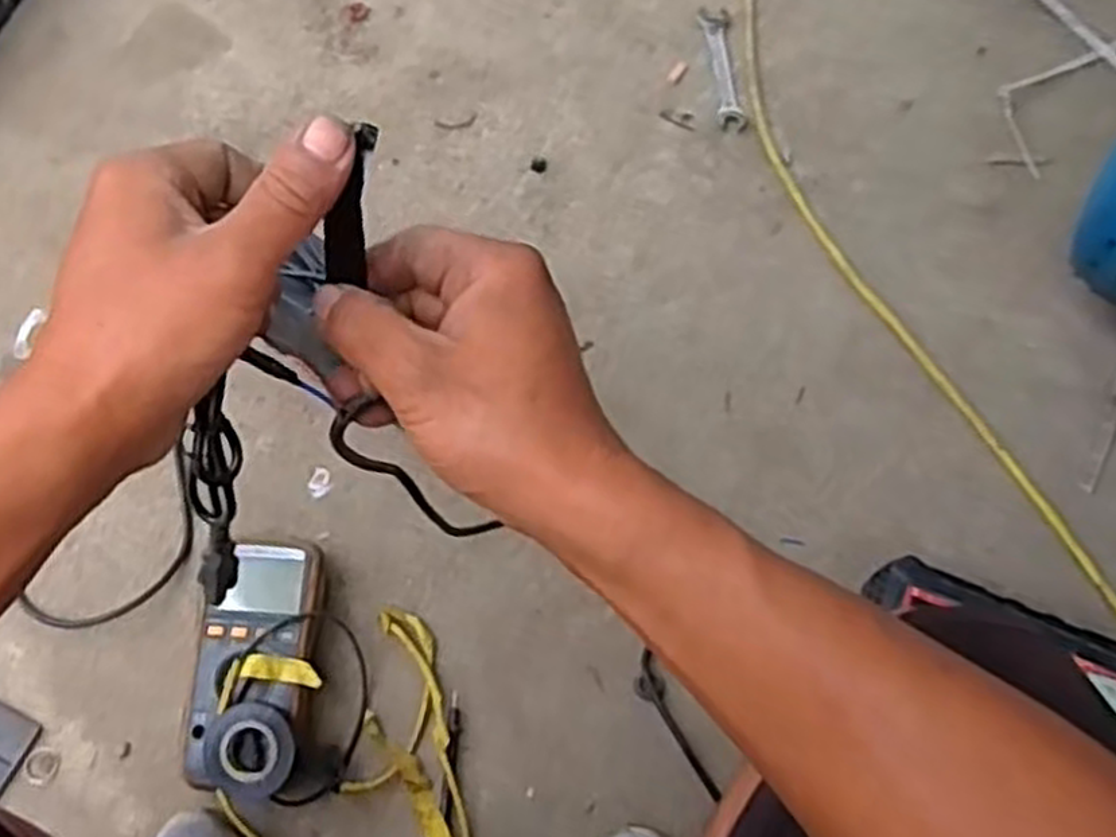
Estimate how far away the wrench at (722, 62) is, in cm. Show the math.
Edge pixels: (710, 10), (734, 130)
Physical size across the view ≈ 11.8 cm
Size in the image = √((734 - 710)² + (130 - 10)²) = 122 px
Focal length ≈ 1010 px
Distance from the camera = focal length × physical size / size in the image = 1010 × 11.8 / 122 = 97.7 cm
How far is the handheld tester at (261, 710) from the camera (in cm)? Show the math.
Edge pixels: (275, 542), (234, 797)
Physical size across the view ≈ 18.8 cm
Size in the image = √((275 - 234)² + (797 - 542)²) = 258 px
Distance from the camera = focal length × physical size / size in the image = 1010 × 18.8 / 258 = 73.6 cm
